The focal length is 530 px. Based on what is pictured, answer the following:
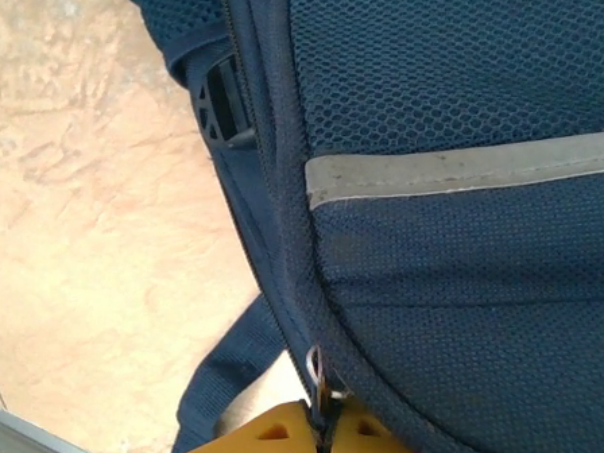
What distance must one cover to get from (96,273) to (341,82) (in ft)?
0.671

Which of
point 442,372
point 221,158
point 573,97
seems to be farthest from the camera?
point 221,158

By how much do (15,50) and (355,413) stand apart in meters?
0.279

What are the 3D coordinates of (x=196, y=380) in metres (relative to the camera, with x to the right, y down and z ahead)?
(-0.047, 0.069, 0.237)

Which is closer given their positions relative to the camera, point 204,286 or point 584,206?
point 584,206

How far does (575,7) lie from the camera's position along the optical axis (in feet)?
0.311

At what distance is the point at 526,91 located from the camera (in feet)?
0.300

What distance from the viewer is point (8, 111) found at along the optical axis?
28.3cm

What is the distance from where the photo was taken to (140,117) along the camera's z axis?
0.255m

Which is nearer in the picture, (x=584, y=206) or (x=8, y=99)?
(x=584, y=206)

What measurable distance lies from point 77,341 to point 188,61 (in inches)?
6.34

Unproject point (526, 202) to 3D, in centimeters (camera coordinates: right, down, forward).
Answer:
(3.5, -0.4, 8.2)

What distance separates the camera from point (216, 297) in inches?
9.52

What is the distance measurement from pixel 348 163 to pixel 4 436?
0.951 ft

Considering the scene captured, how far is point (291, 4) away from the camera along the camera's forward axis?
0.109 metres

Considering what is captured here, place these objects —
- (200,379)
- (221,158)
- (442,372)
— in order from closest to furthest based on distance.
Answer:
(442,372) < (221,158) < (200,379)

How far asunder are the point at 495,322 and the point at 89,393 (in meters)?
0.246

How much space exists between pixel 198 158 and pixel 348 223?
6.75 inches

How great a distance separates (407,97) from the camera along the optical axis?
0.311 ft

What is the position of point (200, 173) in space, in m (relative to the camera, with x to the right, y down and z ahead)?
(-0.046, -0.024, 0.244)

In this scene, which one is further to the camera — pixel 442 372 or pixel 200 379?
pixel 200 379

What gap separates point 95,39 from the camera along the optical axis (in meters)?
0.263

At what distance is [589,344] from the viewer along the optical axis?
0.229ft
